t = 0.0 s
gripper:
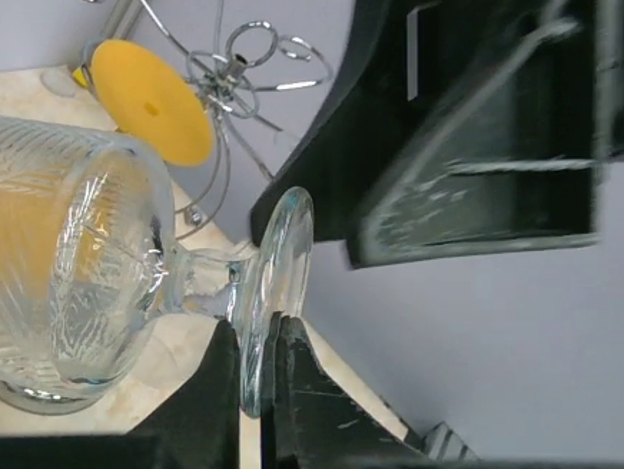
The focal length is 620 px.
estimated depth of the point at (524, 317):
31 in
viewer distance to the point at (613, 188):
28 in
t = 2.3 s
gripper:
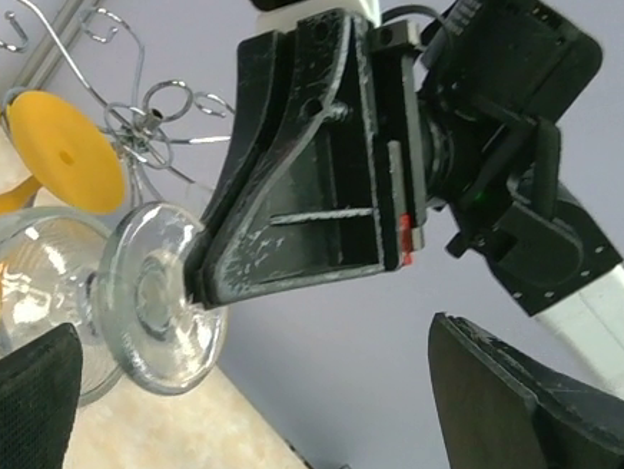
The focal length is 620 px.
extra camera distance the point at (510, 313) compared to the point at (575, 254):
18 in
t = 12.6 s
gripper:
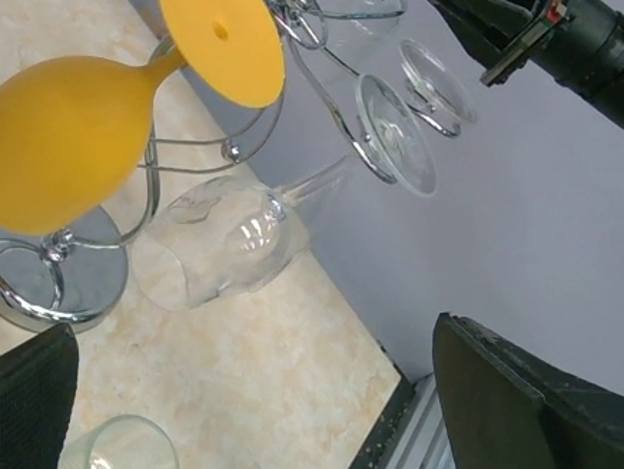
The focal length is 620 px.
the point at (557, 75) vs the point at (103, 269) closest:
the point at (557, 75)
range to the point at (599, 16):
16 in
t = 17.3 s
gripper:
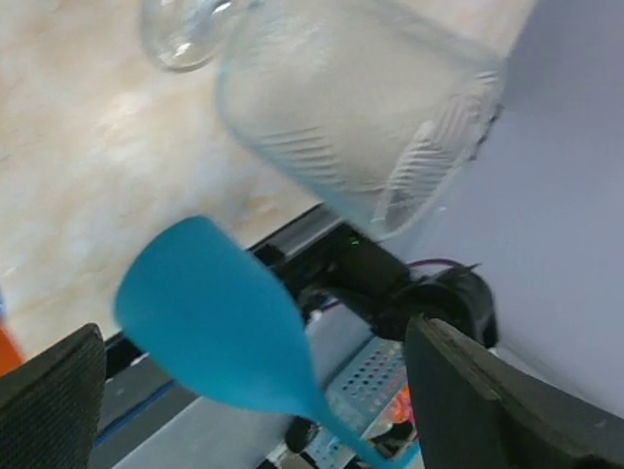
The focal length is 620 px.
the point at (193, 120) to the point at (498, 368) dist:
8 in
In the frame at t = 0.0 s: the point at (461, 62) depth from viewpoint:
8 in
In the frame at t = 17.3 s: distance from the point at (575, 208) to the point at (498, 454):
28 in
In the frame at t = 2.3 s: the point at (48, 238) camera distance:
7 in
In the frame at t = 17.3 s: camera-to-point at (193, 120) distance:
11 in
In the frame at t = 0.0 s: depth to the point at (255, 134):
34 in
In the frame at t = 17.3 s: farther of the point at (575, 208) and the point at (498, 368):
the point at (575, 208)
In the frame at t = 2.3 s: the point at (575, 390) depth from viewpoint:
4 in
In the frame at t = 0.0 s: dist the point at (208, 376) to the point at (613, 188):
28 in
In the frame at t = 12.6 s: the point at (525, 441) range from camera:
4 in
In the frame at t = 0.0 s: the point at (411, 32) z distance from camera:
9 in
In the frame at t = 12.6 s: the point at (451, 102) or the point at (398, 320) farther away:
the point at (398, 320)
